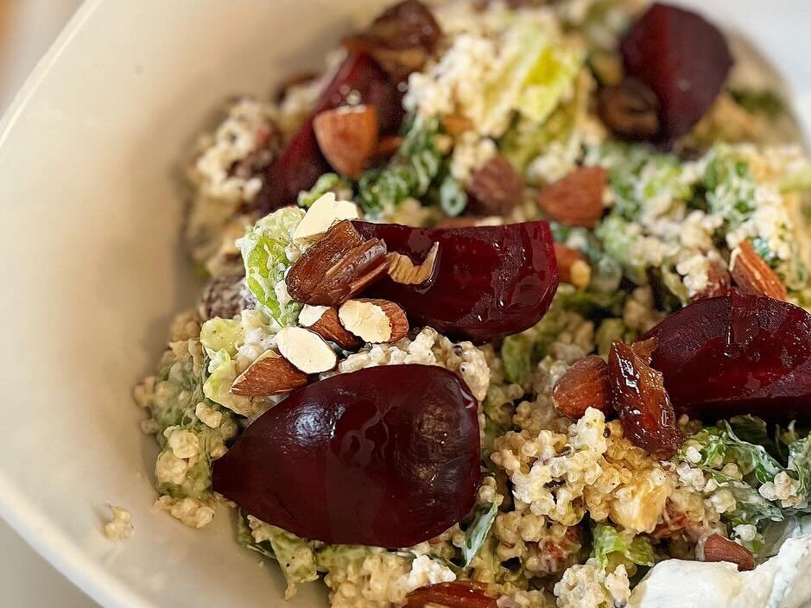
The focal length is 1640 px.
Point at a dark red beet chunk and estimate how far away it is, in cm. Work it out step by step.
Location: (362, 457)
Edges: (212, 482), (477, 439)
Apparent size = √((477 − 212)² + (482 − 439)²) = 268 px
True size ≈ 4.9 cm
Depth = focal length × true size ÷ apparent size = 1640 × 4.9 ÷ 268 = 30.0 cm
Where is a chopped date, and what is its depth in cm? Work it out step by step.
Location: (642, 400)
Edges: (621, 342), (663, 459)
Apparent size = √((663 − 621)² + (459 − 342)²) = 124 px
True size ≈ 2.4 cm
Depth = focal length × true size ÷ apparent size = 1640 × 2.4 ÷ 124 = 31.7 cm
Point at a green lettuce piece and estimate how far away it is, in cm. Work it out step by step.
Location: (271, 261)
Edges: (275, 212), (276, 323)
Apparent size = √((276 − 275)² + (323 − 212)²) = 111 px
True size ≈ 2.2 cm
Depth = focal length × true size ÷ apparent size = 1640 × 2.2 ÷ 111 = 32.5 cm
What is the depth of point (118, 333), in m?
0.330
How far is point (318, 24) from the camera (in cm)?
38.2
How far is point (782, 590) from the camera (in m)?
0.301
